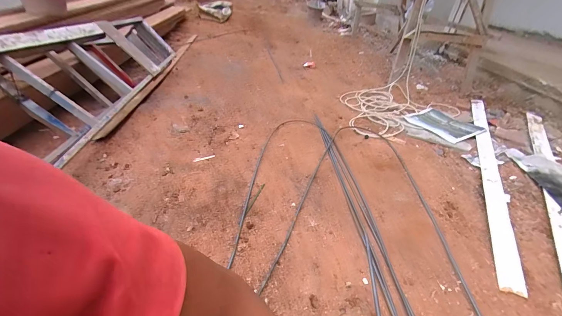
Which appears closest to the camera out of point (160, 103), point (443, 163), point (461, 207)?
point (461, 207)

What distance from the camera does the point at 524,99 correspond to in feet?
6.23

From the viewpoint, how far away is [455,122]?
5.176 ft

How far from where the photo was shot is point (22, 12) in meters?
1.39

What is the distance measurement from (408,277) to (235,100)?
4.105 feet

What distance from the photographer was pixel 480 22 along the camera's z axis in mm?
1861

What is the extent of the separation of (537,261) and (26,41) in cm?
192.2

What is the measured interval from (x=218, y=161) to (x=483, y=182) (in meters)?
1.08

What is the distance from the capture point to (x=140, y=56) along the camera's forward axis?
59.39 inches

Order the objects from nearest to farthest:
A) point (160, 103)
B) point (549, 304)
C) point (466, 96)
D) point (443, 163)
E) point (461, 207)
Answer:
point (549, 304), point (461, 207), point (443, 163), point (160, 103), point (466, 96)

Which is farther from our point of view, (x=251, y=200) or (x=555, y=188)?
(x=555, y=188)

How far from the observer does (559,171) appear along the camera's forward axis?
3.814 feet

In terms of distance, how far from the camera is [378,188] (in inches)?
40.36

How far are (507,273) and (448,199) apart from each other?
31.1cm

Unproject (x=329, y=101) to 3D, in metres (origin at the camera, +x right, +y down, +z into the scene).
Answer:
(0.303, -0.356, 1.721)

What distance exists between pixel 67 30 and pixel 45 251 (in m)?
1.51

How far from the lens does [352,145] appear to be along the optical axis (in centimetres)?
130.0

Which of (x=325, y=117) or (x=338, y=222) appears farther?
(x=325, y=117)

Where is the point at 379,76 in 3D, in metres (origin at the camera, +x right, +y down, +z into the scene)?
(0.785, -0.653, 2.187)

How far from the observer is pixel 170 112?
139.6 cm

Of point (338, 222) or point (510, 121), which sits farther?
point (510, 121)

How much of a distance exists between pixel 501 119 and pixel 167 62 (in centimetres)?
202.8

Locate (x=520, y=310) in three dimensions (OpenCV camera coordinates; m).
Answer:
(0.604, 0.383, 0.691)
